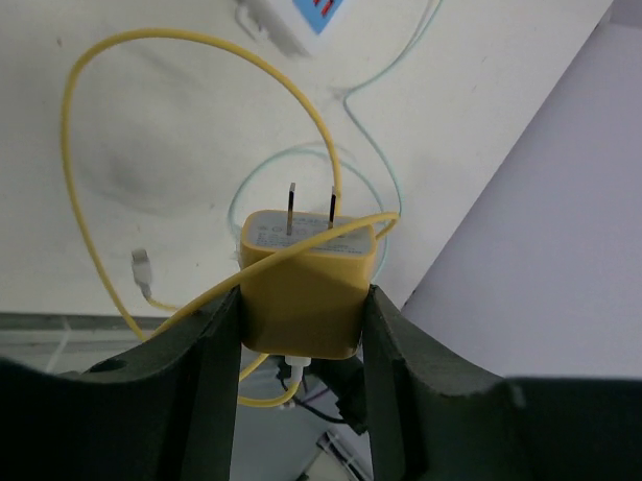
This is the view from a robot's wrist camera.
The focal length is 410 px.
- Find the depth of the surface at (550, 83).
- Roughly 70.0 centimetres
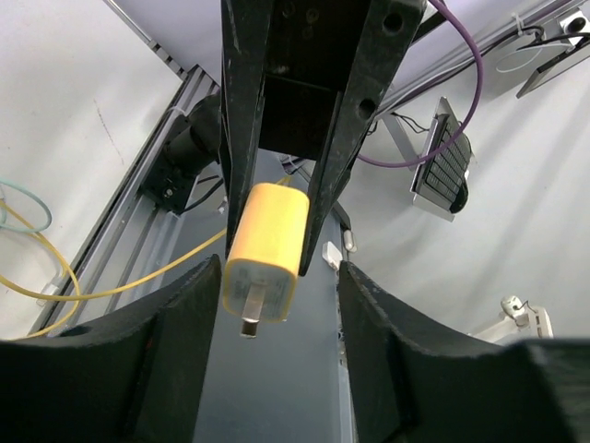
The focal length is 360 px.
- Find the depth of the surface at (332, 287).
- Roughly 83.5 centimetres
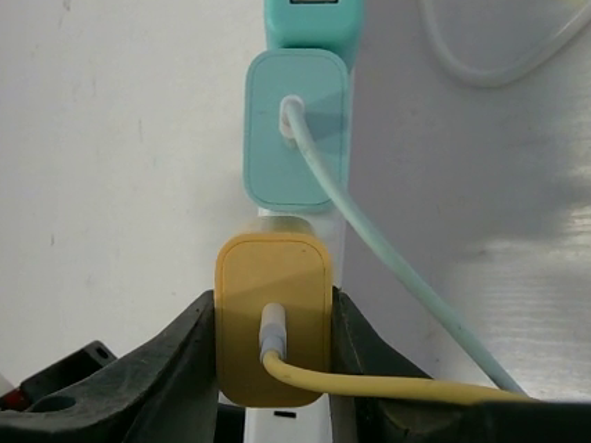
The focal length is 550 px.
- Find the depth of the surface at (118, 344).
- Roughly 39.8 centimetres
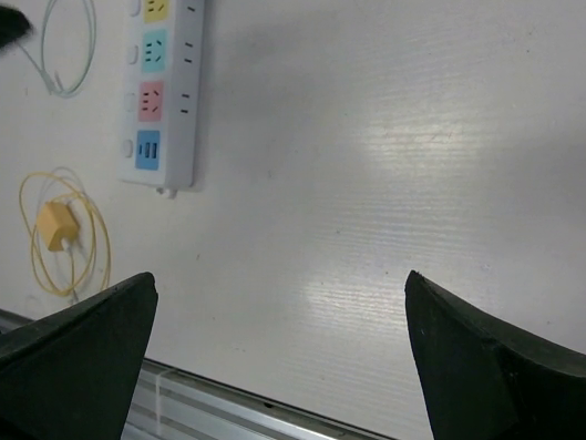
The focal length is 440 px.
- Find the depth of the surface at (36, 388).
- Roughly 8.2 centimetres
